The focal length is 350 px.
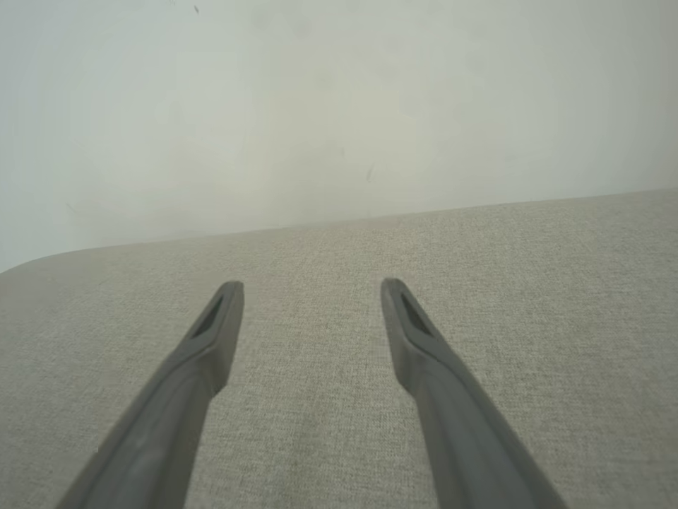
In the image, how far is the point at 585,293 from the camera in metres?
0.192

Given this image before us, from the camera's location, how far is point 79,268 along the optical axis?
395 mm

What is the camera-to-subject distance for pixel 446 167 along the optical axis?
0.485m

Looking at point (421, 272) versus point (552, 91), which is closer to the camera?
point (421, 272)

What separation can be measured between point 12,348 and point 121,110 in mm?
430

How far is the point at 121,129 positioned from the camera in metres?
0.564

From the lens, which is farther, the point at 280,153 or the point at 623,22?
the point at 280,153

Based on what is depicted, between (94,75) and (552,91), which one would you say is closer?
(552,91)

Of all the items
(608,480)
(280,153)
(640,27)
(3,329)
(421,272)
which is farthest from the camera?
(280,153)

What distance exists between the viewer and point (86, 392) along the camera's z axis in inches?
7.70

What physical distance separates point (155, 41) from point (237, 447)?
563mm

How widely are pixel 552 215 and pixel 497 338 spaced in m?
0.169

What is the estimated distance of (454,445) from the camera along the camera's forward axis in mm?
62

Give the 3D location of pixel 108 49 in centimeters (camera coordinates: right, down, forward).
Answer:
(-34.4, -30.6, 51.1)

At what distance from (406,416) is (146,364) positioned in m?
0.163

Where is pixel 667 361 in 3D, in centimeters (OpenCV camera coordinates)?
(14.3, 4.7, 14.7)

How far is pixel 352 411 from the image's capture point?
0.504 ft

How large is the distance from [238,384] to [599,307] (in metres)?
0.197

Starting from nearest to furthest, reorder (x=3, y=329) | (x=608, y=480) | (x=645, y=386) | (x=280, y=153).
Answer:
(x=608, y=480) → (x=645, y=386) → (x=3, y=329) → (x=280, y=153)

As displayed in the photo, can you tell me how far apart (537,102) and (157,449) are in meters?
0.508

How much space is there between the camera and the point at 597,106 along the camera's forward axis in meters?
0.418

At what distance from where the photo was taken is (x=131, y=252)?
0.413m

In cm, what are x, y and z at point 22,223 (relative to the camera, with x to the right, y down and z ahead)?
(-69.3, -7.1, 71.4)
